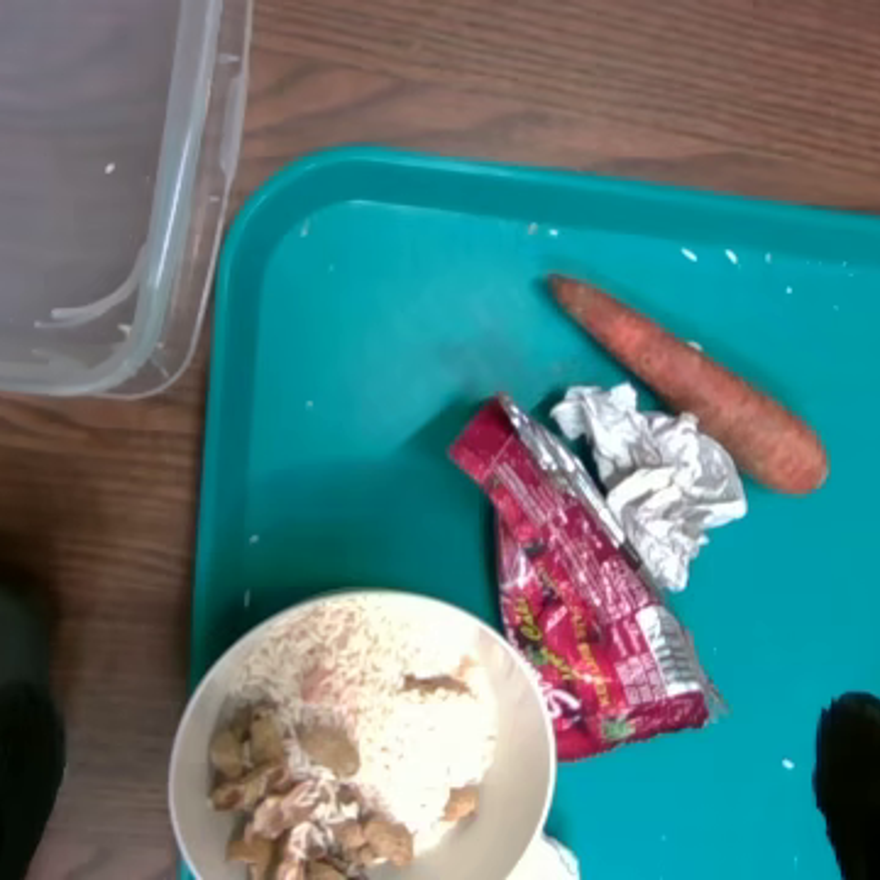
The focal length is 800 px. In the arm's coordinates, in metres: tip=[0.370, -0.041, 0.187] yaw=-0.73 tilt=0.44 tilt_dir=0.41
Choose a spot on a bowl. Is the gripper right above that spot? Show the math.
Bowl: pixel (367, 749)
Going straight down, the gripper lands at: (336, 505)
Error right in the picture ≈ 0.010 m
Error up in the picture ≈ -0.080 m
Picture right, in the arm's axes = (cos(yaw), sin(yaw)) = (cos(-0.73), sin(-0.73)) = (0.745, -0.667)
Picture up, in the arm's axes = (-sin(yaw), cos(yaw)) = (0.667, 0.745)
Move = error right · picture right + error up · picture up = 0.010 · (0.745, -0.667) + (-0.080) · (0.667, 0.745) = (-0.046, -0.066) m
New position = tip + move = (0.370, -0.041) + (-0.046, -0.066) = (0.324, -0.107) m
Length of the move = √((-0.046)² + (-0.066)²) = 0.080 m
Lined up (within 0.02 m)? 0.080 ≥ 0.02, so no
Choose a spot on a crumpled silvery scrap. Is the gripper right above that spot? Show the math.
Crumpled silvery scrap: pixel (651, 477)
Going straight down, the gripper lands at: (336, 505)
Error right in the picture ≈ 0.101 m
Error up in the picture ≈ 0.013 m
Picture right, in the arm's axes = (cos(yaw), sin(yaw)) = (cos(-0.73), sin(-0.73)) = (0.745, -0.667)
Picture up, in the arm's axes = (-sin(yaw), cos(yaw)) = (0.667, 0.745)
Move = error right · picture right + error up · picture up = 0.101 · (0.745, -0.667) + 0.013 · (0.667, 0.745) = (0.084, -0.058) m
New position = tip + move = (0.370, -0.041) + (0.084, -0.058) = (0.454, -0.099) m
Length of the move = √(0.084² + (-0.058)²) = 0.102 m
Lined up (within 0.02 m)? 0.102 ≥ 0.02, so no
